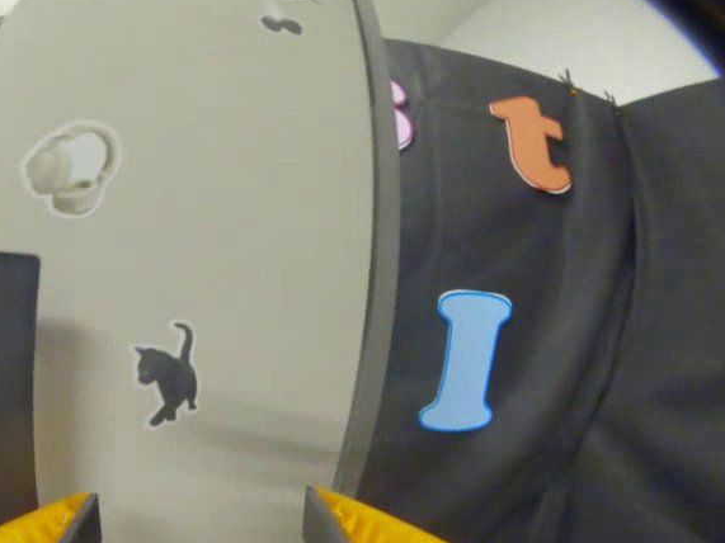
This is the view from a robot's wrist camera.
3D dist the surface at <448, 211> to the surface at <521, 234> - 0.17 m
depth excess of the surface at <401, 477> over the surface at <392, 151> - 0.47 m
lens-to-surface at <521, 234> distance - 0.83 m
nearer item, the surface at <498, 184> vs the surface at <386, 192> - the surface at <386, 192>
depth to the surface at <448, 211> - 0.83 m
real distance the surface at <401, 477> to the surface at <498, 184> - 0.72 m
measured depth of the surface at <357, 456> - 0.27 m
